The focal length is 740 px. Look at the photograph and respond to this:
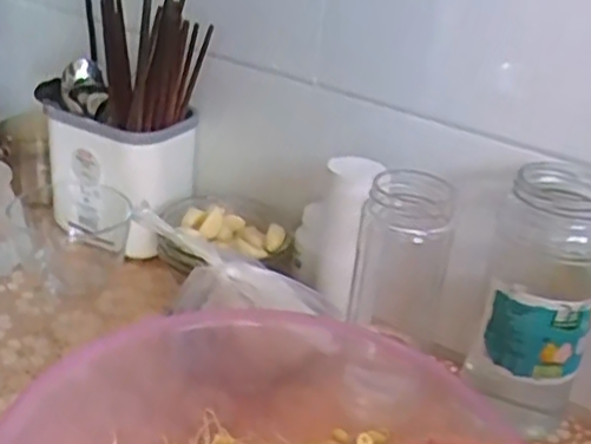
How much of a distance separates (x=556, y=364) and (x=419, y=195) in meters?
0.15

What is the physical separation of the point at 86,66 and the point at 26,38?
0.657ft

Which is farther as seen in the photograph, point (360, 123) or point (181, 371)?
point (360, 123)

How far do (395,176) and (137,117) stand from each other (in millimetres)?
255

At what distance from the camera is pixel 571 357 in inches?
19.99

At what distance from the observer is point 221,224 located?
2.176ft

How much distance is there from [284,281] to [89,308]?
0.20m

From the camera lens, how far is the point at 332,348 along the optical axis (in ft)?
1.68

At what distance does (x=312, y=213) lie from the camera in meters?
0.63

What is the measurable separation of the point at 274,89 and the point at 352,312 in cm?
22.2

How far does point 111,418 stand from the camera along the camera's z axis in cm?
51.5

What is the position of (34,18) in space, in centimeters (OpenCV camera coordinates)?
(-28.4, -22.2, 79.2)

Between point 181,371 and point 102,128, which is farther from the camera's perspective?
point 102,128

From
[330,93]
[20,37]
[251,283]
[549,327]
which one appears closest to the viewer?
[549,327]

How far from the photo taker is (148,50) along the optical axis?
2.018ft

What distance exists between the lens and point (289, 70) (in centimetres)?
64.3

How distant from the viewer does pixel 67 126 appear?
0.68 meters

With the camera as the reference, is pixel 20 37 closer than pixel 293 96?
No

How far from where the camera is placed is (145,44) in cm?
61.3

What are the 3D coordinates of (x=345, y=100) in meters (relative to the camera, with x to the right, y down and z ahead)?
(0.042, -0.102, 0.626)

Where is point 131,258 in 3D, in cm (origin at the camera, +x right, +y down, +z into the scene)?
(-15.9, 3.5, 70.6)

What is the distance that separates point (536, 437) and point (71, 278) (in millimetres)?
407

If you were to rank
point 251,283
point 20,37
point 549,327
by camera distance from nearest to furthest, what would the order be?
point 549,327 < point 251,283 < point 20,37
